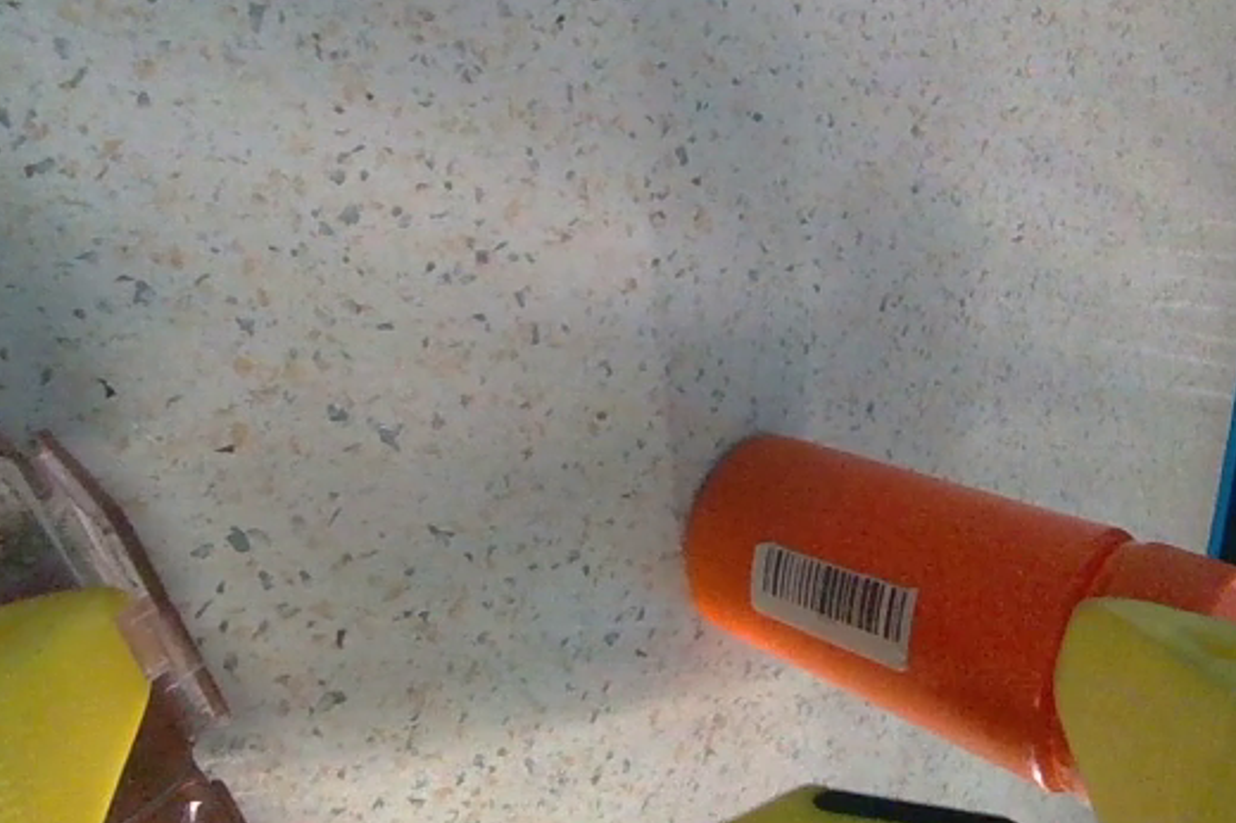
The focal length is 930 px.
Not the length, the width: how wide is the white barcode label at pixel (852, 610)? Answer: Around 1.6 cm
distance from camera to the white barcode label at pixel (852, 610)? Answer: Around 19.2 cm
